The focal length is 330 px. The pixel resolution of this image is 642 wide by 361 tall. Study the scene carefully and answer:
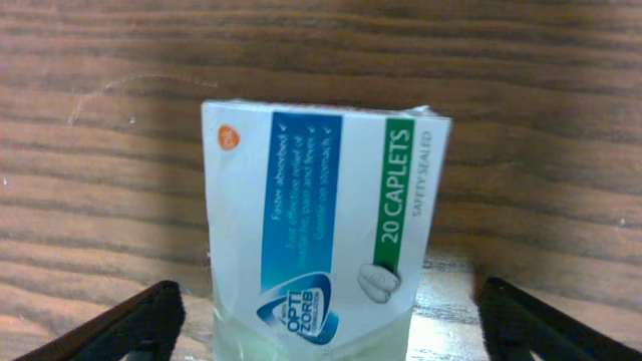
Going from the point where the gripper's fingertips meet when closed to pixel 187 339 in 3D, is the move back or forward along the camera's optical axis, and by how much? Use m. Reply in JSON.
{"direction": "forward", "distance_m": 0.019}

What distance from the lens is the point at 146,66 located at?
9.4 centimetres

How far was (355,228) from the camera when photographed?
66 mm

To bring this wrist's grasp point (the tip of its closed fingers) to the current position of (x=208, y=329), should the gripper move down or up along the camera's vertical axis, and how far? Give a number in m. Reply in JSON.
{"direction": "down", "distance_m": 0.017}

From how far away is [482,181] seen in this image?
0.300ft

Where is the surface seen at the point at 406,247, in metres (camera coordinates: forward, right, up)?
(0.067, 0.017, -0.014)

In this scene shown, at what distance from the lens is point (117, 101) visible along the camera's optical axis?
97 mm

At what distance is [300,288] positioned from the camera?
0.068 metres

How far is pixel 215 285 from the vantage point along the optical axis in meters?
0.072

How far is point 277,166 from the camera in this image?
0.213 ft

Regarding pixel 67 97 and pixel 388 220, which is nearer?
pixel 388 220

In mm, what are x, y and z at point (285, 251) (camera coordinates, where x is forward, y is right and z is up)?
(66, -8, -14)

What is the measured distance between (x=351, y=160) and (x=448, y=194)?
4.3 centimetres

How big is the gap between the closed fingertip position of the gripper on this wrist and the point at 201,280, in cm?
4.2

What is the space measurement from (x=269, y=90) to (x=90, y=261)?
8.6cm

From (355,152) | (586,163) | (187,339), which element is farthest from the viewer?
(187,339)

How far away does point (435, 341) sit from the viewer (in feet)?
0.340

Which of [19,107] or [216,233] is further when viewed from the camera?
[19,107]

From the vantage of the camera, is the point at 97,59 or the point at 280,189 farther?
the point at 97,59

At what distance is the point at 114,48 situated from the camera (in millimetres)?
94

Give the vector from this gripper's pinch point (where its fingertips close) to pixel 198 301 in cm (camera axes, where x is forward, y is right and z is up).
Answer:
(1.4, -4.1, -0.7)

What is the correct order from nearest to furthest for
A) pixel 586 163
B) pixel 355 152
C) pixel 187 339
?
pixel 355 152, pixel 586 163, pixel 187 339

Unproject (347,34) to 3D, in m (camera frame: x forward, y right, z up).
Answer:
(0.087, 0.006, 0.039)

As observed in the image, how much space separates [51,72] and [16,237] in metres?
0.059

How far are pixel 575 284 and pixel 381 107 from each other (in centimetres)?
7.7

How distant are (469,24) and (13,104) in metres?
0.137

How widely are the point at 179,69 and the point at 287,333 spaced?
0.077m
